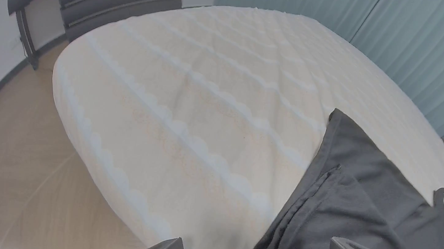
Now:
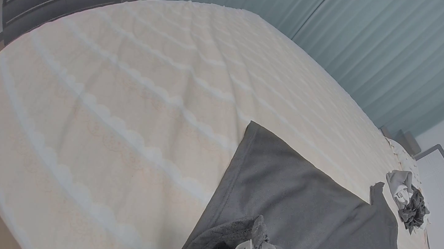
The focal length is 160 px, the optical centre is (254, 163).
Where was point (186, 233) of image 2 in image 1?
[289, 191]
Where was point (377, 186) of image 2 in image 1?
[440, 191]
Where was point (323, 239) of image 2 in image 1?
[395, 224]
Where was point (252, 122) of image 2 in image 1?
[336, 109]
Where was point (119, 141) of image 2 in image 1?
[231, 110]
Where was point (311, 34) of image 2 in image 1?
[369, 37]
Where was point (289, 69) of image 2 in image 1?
[355, 70]
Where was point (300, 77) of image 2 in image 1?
[365, 79]
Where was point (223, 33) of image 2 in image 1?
[293, 36]
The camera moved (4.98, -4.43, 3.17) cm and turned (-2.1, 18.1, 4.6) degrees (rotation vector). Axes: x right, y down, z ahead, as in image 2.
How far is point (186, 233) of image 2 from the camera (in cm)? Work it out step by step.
In image 1: (289, 191)
Lens distortion: too large to triangulate
Estimated depth ≈ 13.8 cm
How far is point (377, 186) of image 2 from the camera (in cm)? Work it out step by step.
In image 1: (440, 191)
Lens distortion: too large to triangulate
Estimated depth ≈ 43.6 cm
